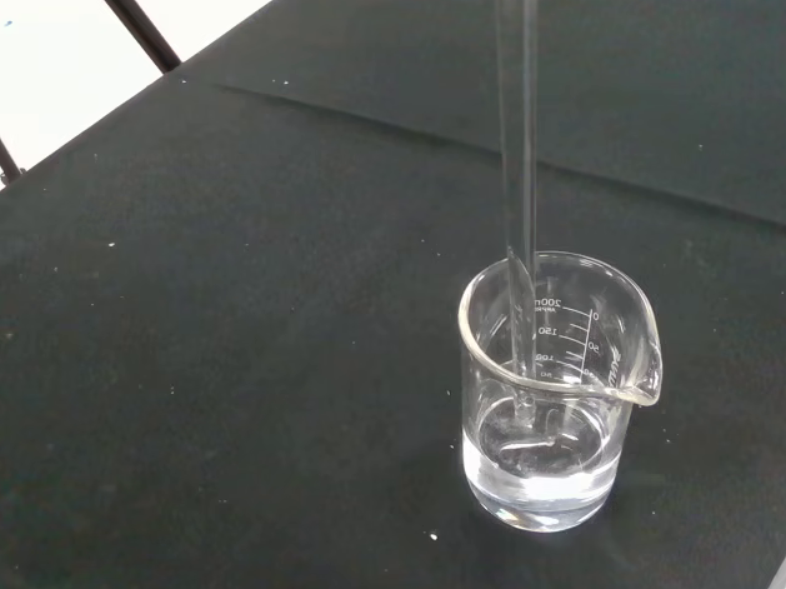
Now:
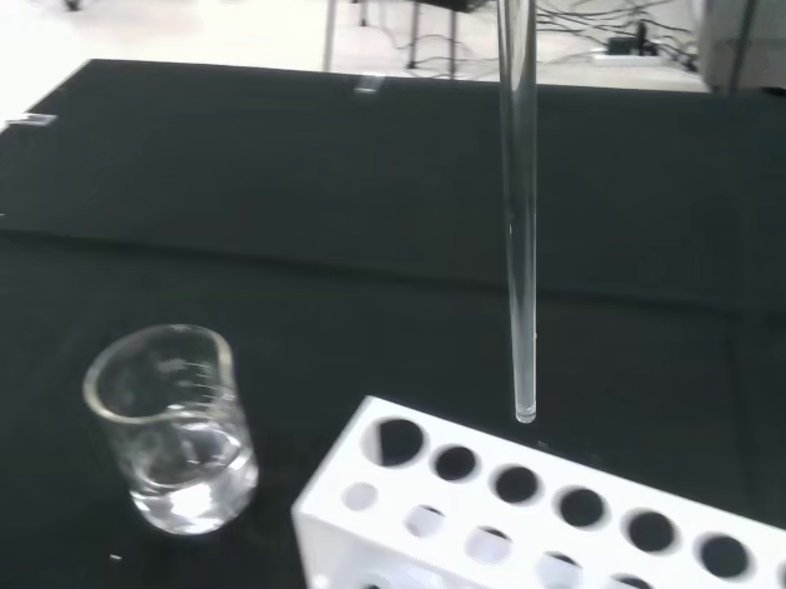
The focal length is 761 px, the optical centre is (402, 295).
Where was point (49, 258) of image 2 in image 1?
[347, 144]
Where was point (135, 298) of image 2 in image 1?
[445, 206]
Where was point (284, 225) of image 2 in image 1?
[626, 144]
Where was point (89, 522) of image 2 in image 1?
[398, 478]
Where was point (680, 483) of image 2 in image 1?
out of view
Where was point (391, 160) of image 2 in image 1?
[765, 80]
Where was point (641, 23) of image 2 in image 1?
out of view
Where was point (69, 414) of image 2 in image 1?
[372, 334]
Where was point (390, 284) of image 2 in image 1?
[778, 242]
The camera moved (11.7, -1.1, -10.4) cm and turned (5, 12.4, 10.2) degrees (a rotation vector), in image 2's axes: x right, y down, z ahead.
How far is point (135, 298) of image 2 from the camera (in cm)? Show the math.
Match in image 1: (445, 206)
Lens distortion: small
Corrected for the turn = (445, 206) rotated by (-5, -12.4, -10.2) degrees = (270, 281)
Shift in x = 270 − 135 = 135 px
Pixels from centre = 270 − 402 = -132 px
Depth = (focal length × move right − pixels from centre × move ahead) ÷ shift = (761 × 11.7 − (-132) × (-10.4)) ÷ 135 = (8903.7 − 1372.8) ÷ 135 = 7530.9 ÷ 135 = 55.8 cm
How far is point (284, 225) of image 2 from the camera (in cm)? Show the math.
Match in image 1: (626, 144)
Lens distortion: small
Corrected for the turn = (626, 144) rotated by (-5, -12.4, -10.2) degrees = (431, 195)
Shift in x = 431 − 284 = 147 px
Pixels from centre = 431 − 402 = 29 px
Depth = (focal length × move right − pixels from centre × move ahead) ÷ shift = (761 × 11.7 − 29 × (-10.4)) ÷ 147 = (8903.7 − (-301.6)) ÷ 147 = 9205.3 ÷ 147 = 62.6 cm
